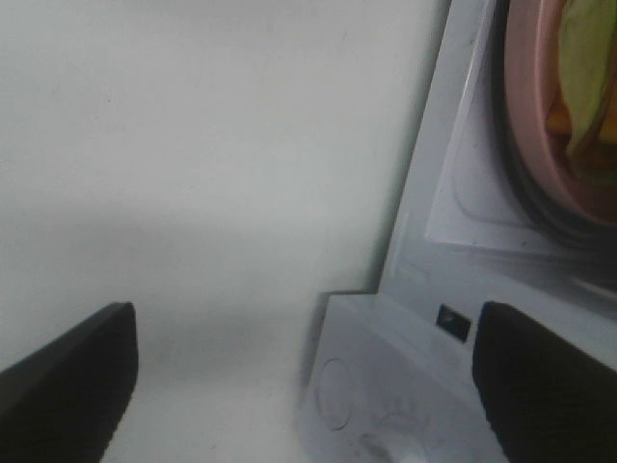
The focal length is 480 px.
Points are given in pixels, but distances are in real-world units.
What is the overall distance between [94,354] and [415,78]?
0.858 ft

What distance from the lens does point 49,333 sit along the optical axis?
0.799 feet

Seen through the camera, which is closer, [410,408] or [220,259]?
[410,408]

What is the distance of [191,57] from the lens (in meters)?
0.25

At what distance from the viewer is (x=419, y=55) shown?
0.30 meters

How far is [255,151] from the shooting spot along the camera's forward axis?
0.27 meters

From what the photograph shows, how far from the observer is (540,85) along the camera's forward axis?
0.798ft

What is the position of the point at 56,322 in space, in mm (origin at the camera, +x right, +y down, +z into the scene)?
(-126, 55, 244)

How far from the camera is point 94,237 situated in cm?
24.4

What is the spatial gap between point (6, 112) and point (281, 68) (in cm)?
13.5

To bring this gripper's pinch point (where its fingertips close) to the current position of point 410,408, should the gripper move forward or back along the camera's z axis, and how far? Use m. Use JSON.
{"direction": "forward", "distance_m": 0.104}

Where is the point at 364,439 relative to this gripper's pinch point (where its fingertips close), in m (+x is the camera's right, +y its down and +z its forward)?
(0.029, 0.086, 0.131)

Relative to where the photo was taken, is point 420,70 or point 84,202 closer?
point 84,202

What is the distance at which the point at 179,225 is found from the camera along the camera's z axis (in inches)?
10.29

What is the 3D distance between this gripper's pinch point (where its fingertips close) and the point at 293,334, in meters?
0.19

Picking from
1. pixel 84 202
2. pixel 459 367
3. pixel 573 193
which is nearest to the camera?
pixel 459 367

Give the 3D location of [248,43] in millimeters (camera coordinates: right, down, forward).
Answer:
(-32, -90, 258)

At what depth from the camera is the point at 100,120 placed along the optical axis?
0.23 meters

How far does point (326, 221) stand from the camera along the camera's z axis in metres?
0.30

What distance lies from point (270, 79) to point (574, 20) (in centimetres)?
16.1

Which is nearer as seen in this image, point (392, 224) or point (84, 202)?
point (84, 202)

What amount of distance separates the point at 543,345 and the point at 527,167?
201mm

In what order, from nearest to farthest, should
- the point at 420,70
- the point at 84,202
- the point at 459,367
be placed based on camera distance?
the point at 459,367, the point at 84,202, the point at 420,70

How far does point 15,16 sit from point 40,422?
0.20 m

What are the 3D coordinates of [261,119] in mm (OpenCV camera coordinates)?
(-26, -52, 269)

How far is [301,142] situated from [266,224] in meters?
0.05

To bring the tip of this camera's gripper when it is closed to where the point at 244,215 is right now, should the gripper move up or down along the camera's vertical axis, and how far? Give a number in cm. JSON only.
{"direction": "up", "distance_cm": 2.9}
